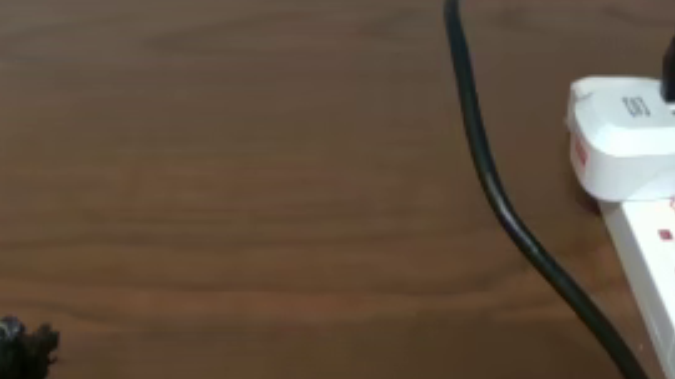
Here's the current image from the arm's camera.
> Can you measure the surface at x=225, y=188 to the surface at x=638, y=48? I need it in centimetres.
27.2 cm
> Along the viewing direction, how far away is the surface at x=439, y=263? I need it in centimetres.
35.3 cm
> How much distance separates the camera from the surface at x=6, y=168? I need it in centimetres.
43.5 cm
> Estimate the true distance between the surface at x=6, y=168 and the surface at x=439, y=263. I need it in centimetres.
23.2 cm
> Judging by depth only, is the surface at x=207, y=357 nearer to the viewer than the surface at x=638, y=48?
yes
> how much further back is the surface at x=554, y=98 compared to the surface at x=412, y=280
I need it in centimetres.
10.1 cm
